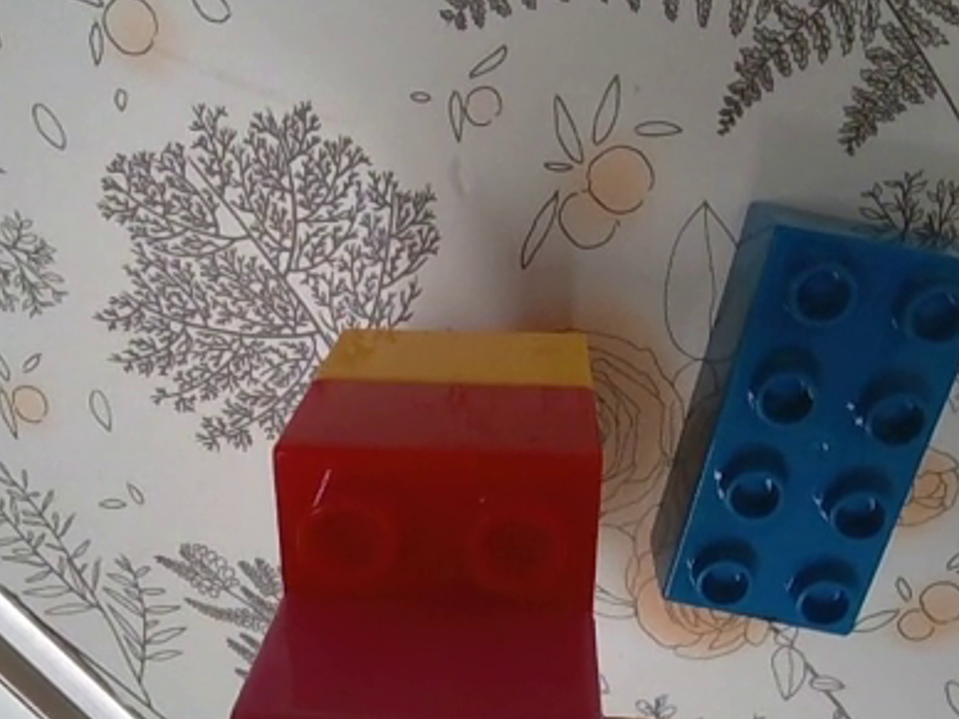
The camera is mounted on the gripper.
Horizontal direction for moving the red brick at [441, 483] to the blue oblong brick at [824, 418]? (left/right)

Right

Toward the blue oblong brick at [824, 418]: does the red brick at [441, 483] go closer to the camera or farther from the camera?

Farther

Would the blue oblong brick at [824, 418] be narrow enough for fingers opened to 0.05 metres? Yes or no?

Yes

